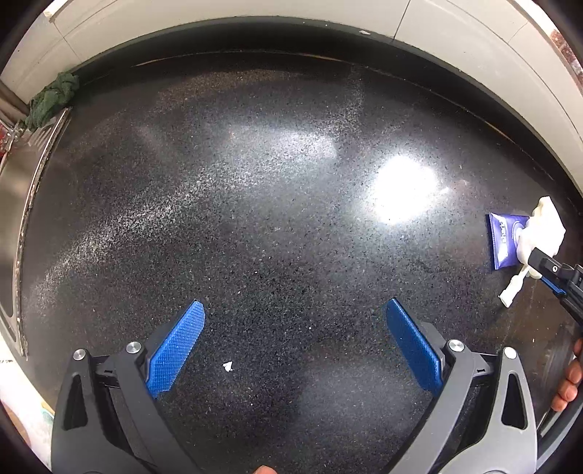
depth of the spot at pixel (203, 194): 0.15 metres
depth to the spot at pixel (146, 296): 0.14 metres
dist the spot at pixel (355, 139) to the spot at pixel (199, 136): 0.13 metres
